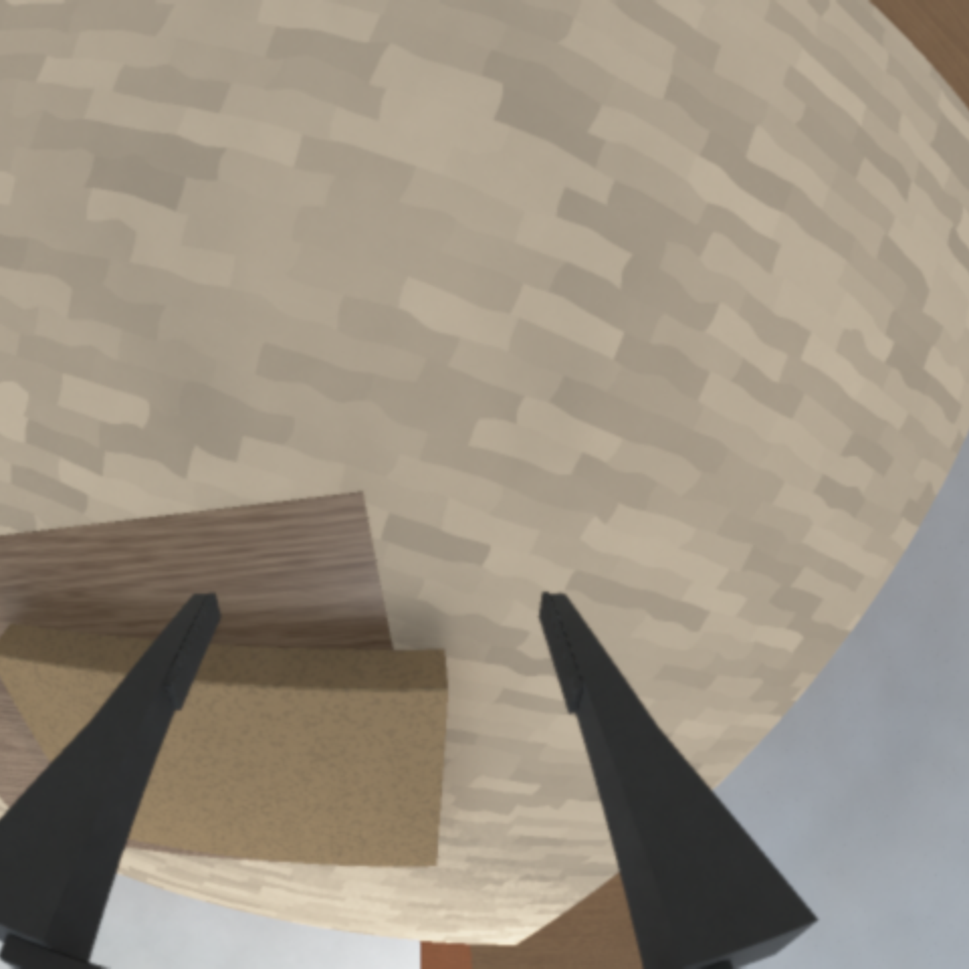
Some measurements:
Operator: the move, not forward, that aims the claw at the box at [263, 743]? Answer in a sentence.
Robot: Move the gripper 5.1 centimeters left and 8.2 centimeters down.
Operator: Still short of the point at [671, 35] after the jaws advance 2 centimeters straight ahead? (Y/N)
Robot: Y
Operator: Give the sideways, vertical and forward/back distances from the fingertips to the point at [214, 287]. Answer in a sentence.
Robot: Go 4.9 centimeters left, 9.0 centimeters up and 3.4 centimeters forward.
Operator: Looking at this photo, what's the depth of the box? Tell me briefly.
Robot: About 20.4 centimeters.
